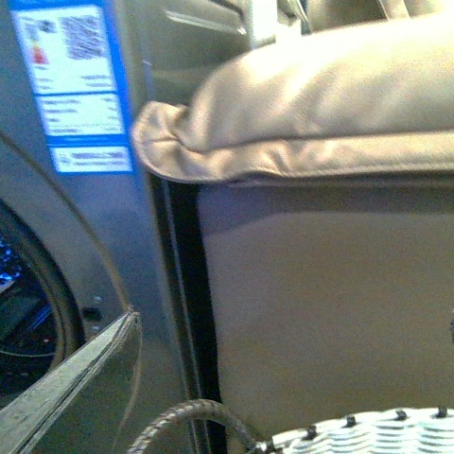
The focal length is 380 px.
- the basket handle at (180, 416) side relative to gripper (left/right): left
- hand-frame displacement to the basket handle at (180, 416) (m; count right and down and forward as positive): [-0.05, +0.14, +0.06]
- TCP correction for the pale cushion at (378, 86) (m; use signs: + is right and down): [+0.07, -0.03]
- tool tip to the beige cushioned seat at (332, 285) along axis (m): 0.18
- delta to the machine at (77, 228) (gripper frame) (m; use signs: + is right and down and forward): [-0.16, +0.09, +0.20]
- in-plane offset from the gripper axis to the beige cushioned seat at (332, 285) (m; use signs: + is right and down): [+0.06, +0.13]
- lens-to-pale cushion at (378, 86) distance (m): 0.25
